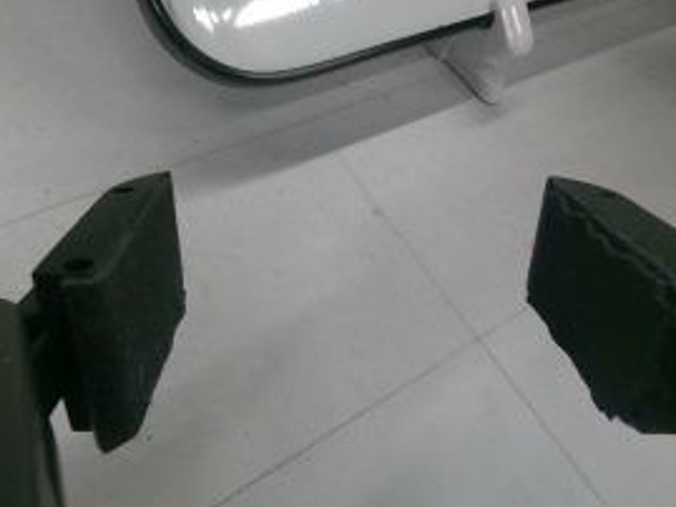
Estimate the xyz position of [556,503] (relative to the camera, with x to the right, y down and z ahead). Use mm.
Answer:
(55, 63, 137)

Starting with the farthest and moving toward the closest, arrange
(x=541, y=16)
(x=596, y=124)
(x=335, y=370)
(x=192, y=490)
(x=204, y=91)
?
(x=541, y=16) → (x=596, y=124) → (x=204, y=91) → (x=335, y=370) → (x=192, y=490)

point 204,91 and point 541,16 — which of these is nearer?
point 204,91

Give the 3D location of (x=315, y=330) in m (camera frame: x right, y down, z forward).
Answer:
(-0.006, 0.021, 0.149)

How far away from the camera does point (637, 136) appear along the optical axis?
220 millimetres

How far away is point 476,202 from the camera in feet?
0.607

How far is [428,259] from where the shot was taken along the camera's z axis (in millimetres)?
169

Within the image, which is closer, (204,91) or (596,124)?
(204,91)

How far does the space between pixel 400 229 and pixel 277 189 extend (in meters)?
0.041

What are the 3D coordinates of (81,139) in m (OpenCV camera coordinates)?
(-0.079, -0.035, 0.166)

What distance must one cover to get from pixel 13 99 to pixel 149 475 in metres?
0.125

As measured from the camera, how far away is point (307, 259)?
160mm

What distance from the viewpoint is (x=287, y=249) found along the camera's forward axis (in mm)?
161

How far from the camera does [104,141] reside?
168 mm

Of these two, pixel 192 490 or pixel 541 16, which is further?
pixel 541 16

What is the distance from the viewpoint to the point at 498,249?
176 millimetres

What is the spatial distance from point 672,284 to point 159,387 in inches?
4.34

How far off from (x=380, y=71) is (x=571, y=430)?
0.463ft

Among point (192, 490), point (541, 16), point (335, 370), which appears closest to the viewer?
point (192, 490)

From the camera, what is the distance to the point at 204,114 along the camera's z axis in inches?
7.14

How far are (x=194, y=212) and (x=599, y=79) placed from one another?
181 mm

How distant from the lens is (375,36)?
16.6 centimetres

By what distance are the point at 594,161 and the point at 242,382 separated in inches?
6.07
